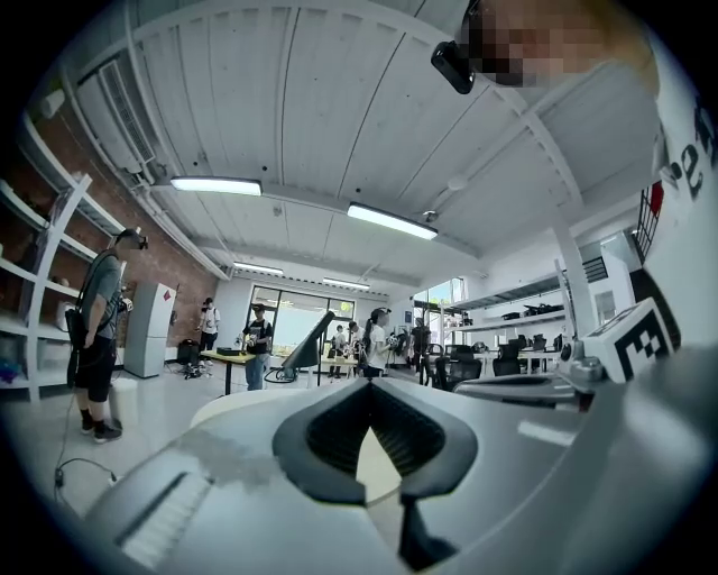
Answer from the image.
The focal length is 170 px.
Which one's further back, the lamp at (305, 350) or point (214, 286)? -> point (214, 286)
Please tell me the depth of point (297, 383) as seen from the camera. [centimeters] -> 342.2 centimeters
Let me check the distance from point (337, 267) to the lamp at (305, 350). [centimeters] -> 321.3 centimeters
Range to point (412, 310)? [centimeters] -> 543.5 centimeters
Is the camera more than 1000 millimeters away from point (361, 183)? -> yes
